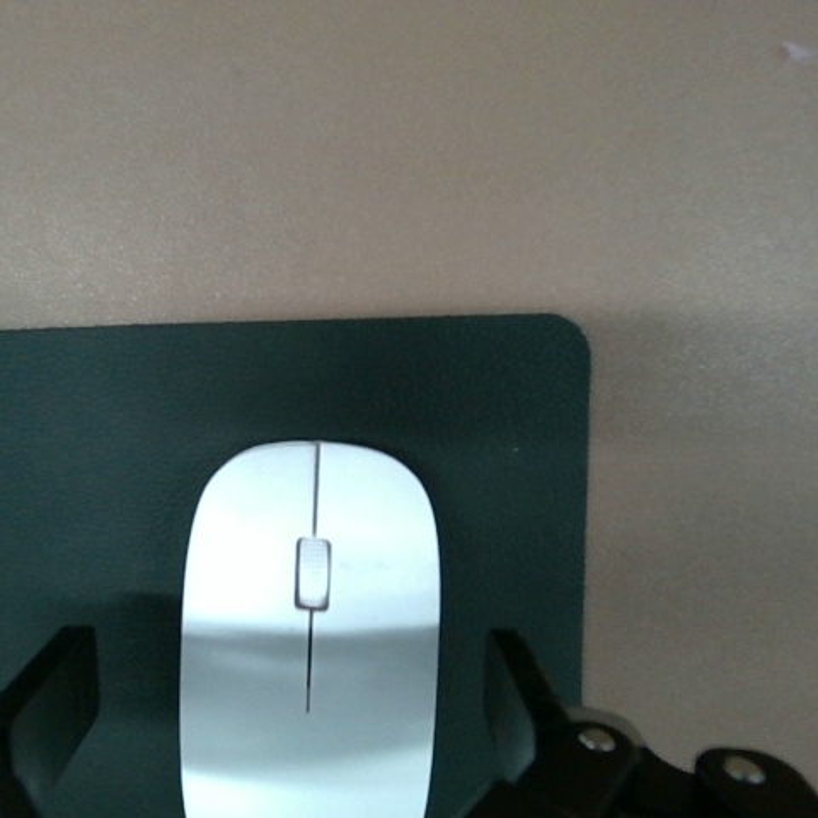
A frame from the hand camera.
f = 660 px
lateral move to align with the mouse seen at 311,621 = Right: 0.005 m
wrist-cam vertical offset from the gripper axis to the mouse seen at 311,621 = Up: 0.017 m
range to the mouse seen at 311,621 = 0.150 m
